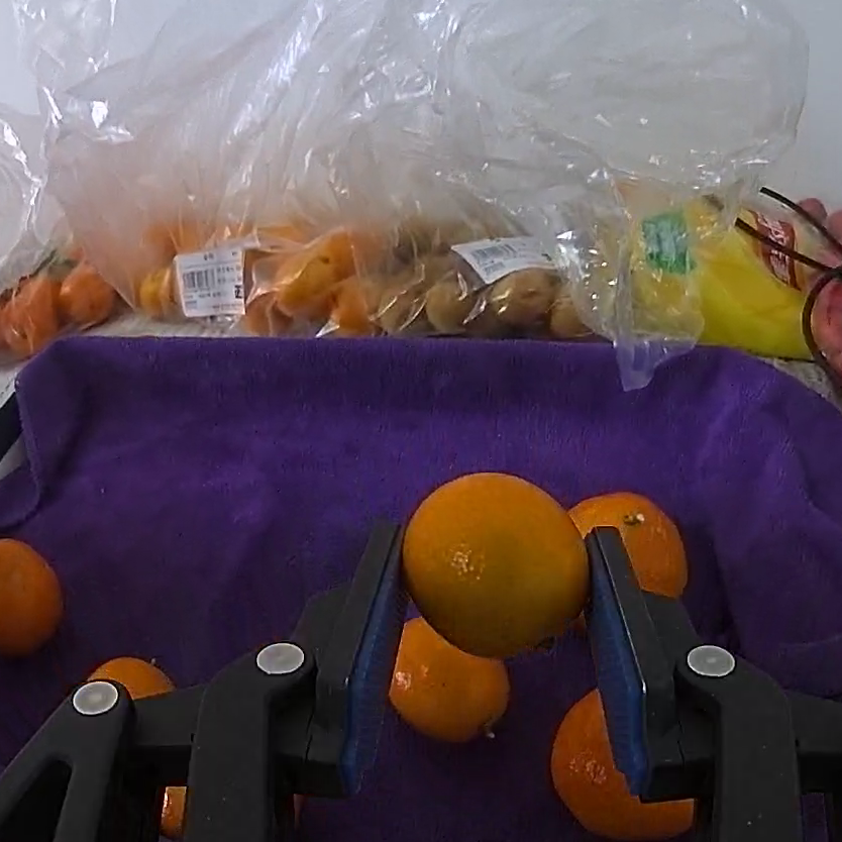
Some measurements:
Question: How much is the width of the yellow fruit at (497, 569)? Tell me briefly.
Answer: Just about 3.1 centimeters.

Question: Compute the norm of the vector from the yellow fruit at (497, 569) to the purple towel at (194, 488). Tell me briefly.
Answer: It's about 17.9 centimeters.

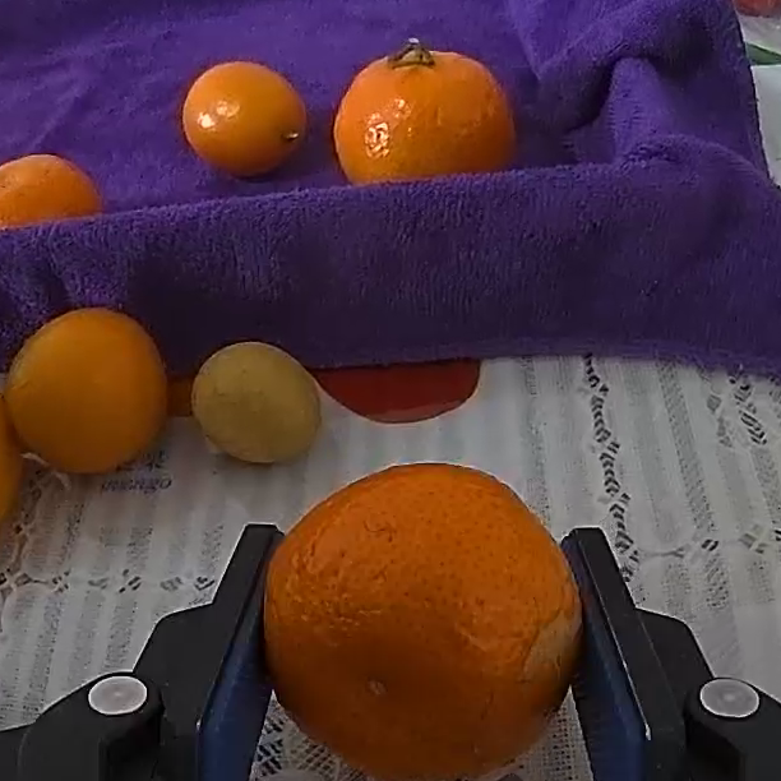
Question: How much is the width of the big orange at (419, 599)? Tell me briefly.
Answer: Just about 3.9 centimeters.

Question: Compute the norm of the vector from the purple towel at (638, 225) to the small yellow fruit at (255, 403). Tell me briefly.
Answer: It's about 8.2 centimeters.

